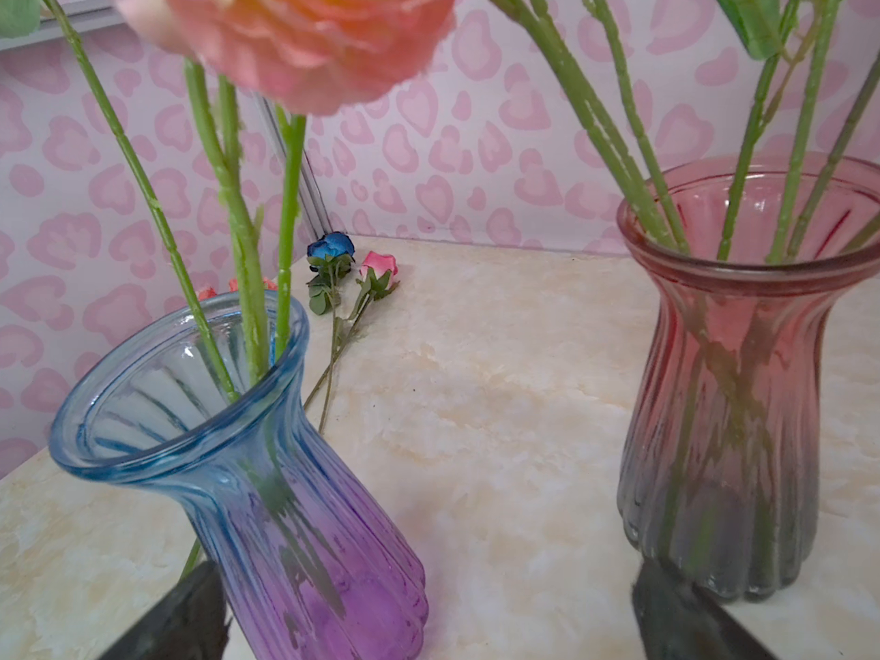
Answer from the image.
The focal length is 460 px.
(1) How far must I push the gripper forward so the fingertips line up with the vase seen at 321,569?
(1) 82 mm (2) 41 mm (3) 163 mm
Solution: 1
(2) My fingers vs the vase seen at 321,569: how far apart, left to right?
(1) right 52 mm (2) left 52 mm
Solution: 2
